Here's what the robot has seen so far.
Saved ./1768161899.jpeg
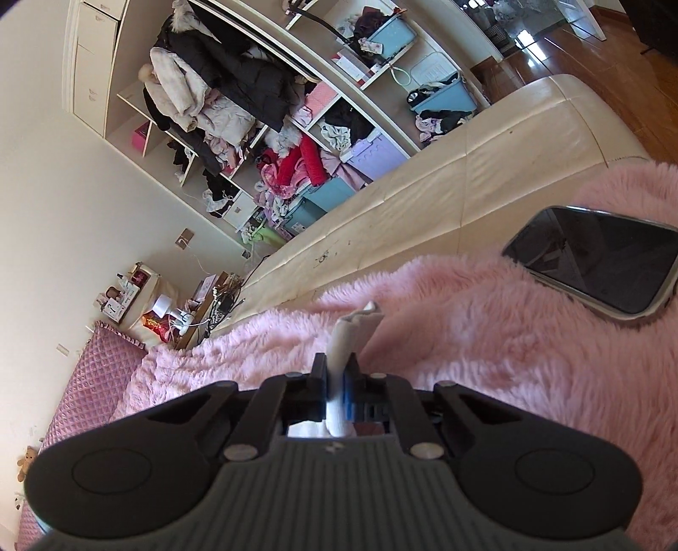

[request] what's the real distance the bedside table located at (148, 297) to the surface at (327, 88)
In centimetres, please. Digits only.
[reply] 166
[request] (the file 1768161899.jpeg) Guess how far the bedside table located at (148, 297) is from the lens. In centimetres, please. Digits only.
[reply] 184
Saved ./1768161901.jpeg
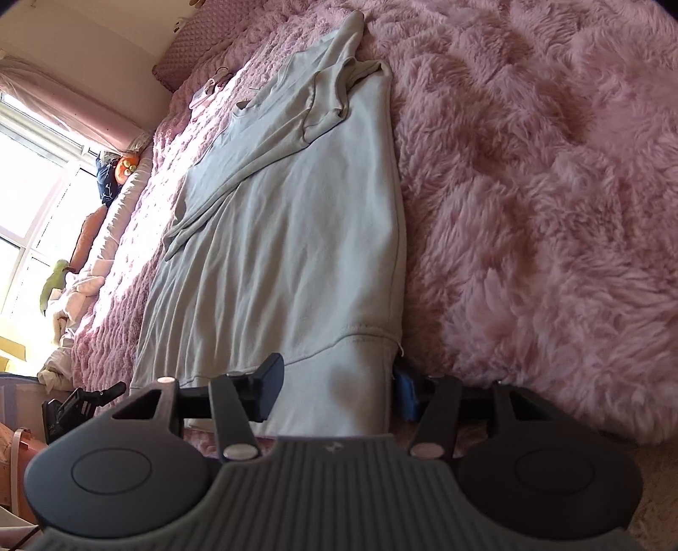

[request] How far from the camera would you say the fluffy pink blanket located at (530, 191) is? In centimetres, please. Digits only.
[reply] 12
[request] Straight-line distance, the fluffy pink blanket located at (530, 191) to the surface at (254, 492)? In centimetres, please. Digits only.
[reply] 16
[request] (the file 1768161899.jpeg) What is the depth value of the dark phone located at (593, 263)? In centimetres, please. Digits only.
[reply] 15
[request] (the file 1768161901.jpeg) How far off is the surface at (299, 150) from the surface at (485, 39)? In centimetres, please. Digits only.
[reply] 22
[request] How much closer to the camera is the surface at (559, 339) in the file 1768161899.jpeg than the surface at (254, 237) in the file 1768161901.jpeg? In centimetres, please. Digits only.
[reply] 17
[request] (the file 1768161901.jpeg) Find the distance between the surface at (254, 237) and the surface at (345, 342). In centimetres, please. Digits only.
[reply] 18
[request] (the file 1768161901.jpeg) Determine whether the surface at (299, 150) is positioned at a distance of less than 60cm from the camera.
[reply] yes
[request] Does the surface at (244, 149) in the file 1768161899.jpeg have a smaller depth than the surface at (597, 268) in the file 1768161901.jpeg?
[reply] no
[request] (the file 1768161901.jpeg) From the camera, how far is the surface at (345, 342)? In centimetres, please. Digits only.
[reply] 16
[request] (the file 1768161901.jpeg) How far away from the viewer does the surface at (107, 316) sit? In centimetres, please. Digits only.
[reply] 79
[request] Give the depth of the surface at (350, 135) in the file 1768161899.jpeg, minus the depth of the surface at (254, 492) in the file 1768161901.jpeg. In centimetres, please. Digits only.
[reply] 154
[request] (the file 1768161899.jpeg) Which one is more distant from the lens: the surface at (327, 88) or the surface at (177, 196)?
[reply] surface at (177, 196)
